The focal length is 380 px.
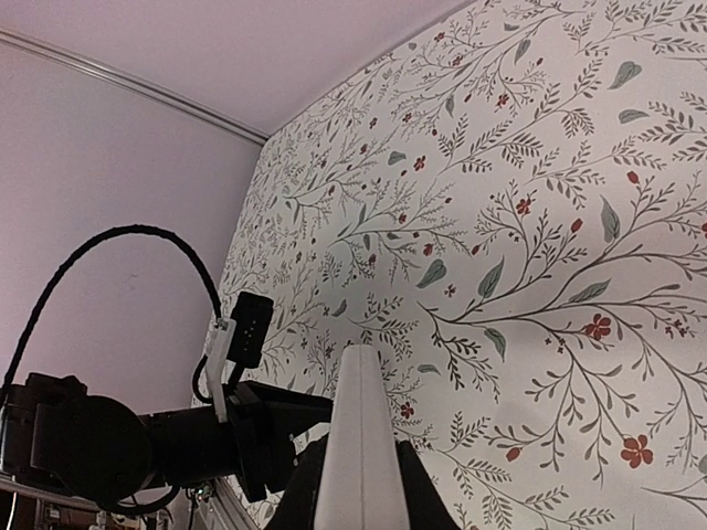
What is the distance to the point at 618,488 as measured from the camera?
143mm

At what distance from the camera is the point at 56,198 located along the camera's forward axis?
2.183 feet

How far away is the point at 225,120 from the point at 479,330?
867 mm

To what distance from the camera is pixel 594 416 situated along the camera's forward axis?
170 millimetres

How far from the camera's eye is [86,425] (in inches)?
5.76

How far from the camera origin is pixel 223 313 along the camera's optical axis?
0.75m

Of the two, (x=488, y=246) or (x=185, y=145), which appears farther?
(x=185, y=145)

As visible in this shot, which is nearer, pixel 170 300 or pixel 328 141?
pixel 328 141

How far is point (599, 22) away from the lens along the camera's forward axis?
225 millimetres

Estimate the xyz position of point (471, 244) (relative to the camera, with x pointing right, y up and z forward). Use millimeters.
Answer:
(91, 15, 287)

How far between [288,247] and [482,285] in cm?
36.3

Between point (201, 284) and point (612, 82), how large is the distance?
34.74 inches

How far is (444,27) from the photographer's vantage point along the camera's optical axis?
0.41m

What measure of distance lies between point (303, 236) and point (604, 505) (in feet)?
1.57

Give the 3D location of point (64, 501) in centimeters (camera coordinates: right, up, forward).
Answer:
(-70.5, -57.8, 59.6)

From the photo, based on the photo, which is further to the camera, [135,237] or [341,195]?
[135,237]

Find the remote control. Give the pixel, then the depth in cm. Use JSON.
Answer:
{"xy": [253, 329], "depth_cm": 25.9}

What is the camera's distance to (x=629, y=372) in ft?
0.53
